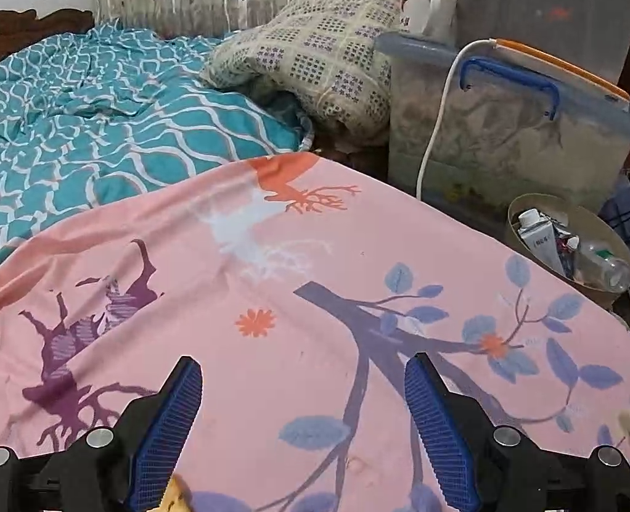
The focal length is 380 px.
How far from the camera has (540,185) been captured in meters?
0.516

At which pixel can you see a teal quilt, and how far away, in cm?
[57,147], 70.2 cm

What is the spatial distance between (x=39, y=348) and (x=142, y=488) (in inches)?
12.05

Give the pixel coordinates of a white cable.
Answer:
(436,129)

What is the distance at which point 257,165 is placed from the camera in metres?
0.536

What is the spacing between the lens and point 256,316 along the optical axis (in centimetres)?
31.5

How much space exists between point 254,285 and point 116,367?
0.145m

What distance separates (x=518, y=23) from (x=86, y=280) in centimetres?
69.2

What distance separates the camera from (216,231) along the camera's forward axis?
0.417 m

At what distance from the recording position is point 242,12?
131.9 centimetres

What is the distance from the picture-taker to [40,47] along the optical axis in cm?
132.4

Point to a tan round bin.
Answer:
(603, 239)

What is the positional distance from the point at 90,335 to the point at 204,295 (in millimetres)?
115

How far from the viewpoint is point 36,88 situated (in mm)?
1164

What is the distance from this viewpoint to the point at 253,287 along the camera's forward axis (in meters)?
0.343

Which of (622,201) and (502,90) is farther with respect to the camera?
(622,201)

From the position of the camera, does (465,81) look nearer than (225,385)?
No

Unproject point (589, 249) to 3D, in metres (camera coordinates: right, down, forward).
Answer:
(0.347, -0.011, 0.387)

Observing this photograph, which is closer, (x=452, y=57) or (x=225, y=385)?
(x=225, y=385)

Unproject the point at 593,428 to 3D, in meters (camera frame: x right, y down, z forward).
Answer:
(0.224, 0.134, 0.216)

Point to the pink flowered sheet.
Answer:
[254, 301]
